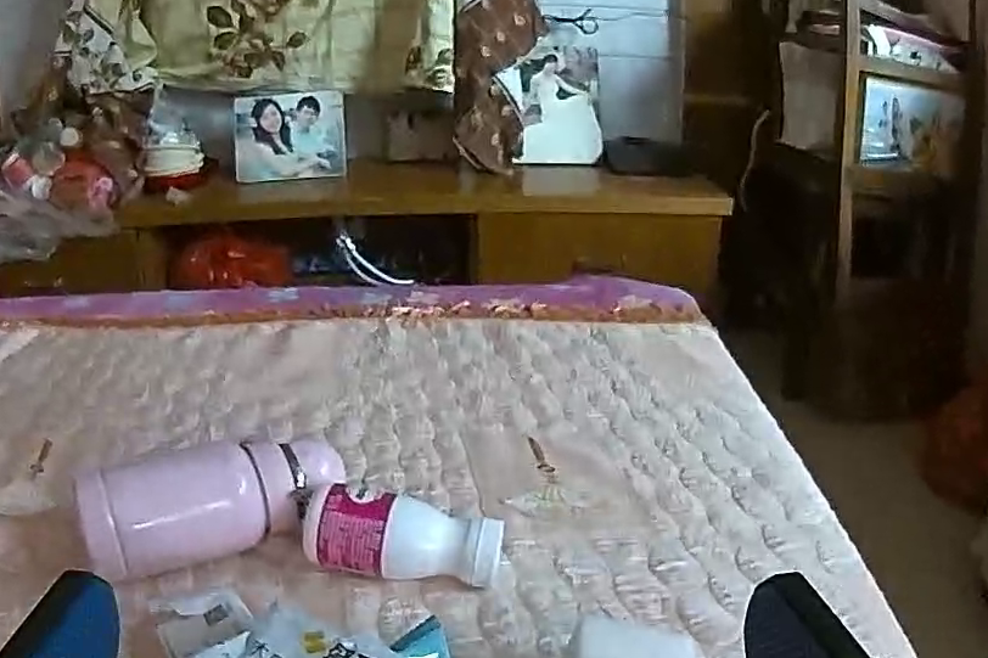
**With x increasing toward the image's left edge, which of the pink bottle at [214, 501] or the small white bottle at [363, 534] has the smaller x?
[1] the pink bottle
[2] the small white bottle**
2

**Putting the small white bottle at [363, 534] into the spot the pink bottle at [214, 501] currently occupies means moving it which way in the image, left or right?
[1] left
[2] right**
1

